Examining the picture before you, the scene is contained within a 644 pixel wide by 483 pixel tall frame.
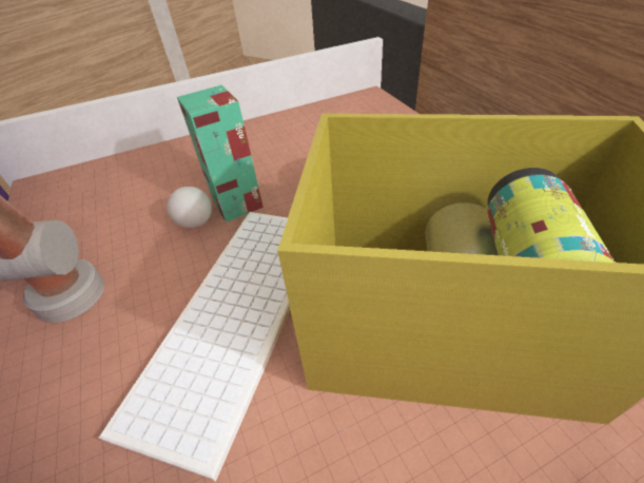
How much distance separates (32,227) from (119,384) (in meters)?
0.207

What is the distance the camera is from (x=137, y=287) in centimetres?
52.6

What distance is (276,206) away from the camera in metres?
0.636

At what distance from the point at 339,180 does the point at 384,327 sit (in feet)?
0.659

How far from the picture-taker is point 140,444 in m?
0.362

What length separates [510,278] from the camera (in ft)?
0.771

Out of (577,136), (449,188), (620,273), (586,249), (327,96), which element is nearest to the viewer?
(620,273)

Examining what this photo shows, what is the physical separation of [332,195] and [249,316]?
0.181 m

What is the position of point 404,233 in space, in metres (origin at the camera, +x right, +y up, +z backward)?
(0.107, 0.010, -0.479)

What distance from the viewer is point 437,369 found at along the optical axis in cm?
33.0

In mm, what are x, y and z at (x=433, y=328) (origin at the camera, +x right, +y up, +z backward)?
(87, -68, -286)

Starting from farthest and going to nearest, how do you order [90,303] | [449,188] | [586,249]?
[90,303] → [449,188] → [586,249]

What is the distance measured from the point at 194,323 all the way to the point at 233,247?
0.133m

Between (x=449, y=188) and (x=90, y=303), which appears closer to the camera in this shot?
(x=449, y=188)

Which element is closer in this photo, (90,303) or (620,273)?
(620,273)

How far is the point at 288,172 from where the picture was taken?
706 mm

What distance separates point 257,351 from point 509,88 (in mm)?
733

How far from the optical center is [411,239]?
1.592ft

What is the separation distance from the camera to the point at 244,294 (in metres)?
0.486

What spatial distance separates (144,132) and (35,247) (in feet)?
1.471

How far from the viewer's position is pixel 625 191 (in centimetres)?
34.3

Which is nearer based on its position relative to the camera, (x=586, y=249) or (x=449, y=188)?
(x=586, y=249)

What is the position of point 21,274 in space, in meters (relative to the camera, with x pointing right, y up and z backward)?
(-0.352, -0.039, -0.438)
